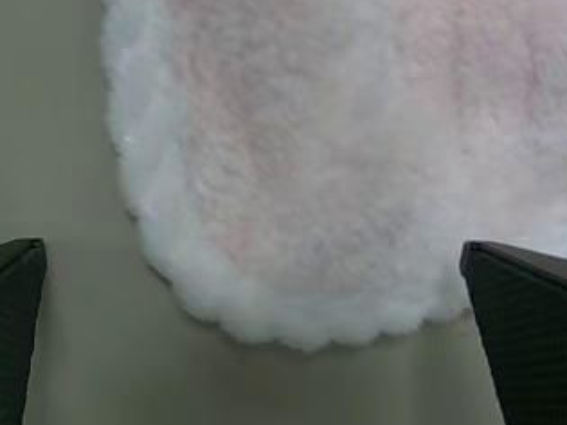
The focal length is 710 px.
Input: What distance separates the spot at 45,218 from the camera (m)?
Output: 0.094 meters
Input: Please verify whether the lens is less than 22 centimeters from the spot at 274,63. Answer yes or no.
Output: Yes
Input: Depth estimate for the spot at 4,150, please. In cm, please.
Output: 9.1 centimeters
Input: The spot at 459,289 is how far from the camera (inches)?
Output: 4.9 inches
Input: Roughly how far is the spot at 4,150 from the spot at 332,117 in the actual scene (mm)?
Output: 48 millimeters
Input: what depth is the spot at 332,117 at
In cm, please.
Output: 10.8 centimeters
